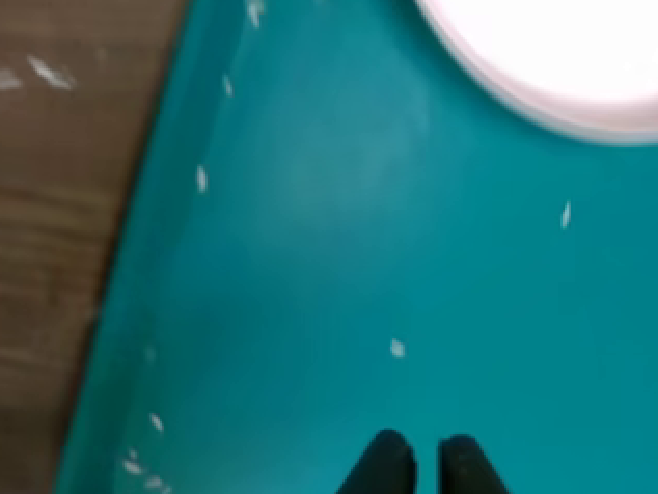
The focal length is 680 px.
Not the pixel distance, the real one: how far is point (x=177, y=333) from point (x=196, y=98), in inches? 3.1 inches
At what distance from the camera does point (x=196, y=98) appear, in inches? 9.0 inches
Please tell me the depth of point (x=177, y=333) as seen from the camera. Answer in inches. 9.4 inches
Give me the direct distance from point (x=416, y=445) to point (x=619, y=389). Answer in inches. 3.5 inches
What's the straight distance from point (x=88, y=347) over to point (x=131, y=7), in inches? 4.4 inches
